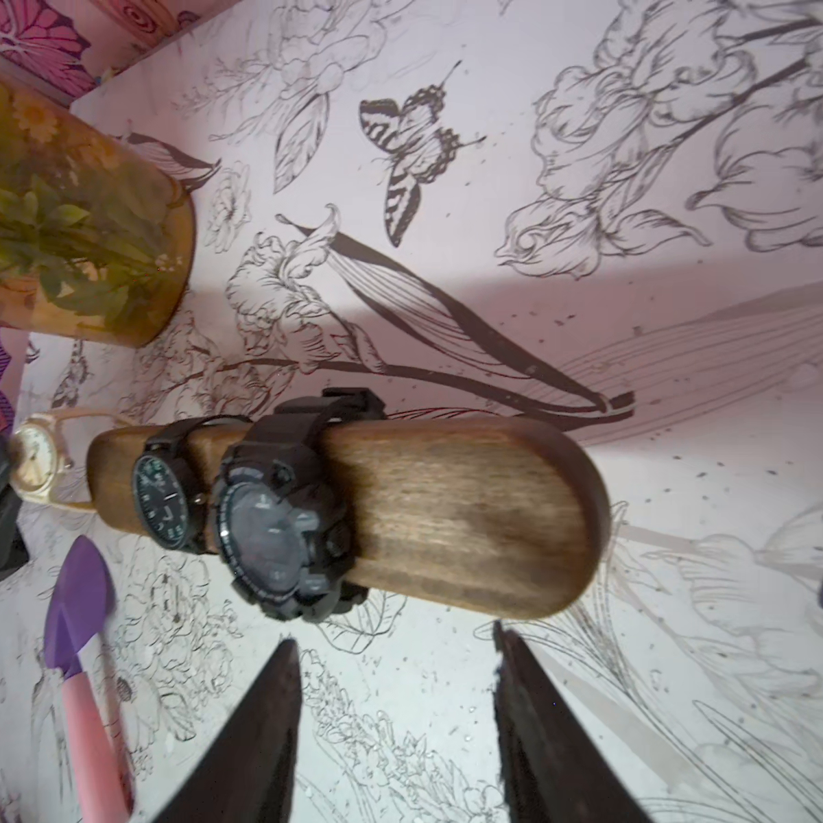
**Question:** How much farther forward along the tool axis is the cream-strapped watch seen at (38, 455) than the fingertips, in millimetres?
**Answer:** Approx. 120 millimetres

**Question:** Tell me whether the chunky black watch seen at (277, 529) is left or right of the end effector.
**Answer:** Left

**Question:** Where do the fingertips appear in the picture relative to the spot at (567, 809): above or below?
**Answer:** Above

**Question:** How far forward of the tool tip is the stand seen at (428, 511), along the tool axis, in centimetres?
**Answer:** Approx. 4.1 centimetres

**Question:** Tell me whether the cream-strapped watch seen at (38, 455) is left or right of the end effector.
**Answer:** Left

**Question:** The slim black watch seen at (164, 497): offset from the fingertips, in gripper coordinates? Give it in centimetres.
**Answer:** Left: 9.4 centimetres, down: 2.6 centimetres, forward: 8.6 centimetres

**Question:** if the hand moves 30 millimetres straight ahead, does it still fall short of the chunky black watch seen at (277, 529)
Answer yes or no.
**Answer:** Yes

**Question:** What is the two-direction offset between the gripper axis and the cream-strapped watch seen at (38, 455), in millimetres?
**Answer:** Left: 170 millimetres, down: 30 millimetres

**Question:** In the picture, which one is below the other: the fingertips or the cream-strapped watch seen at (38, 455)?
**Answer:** The fingertips

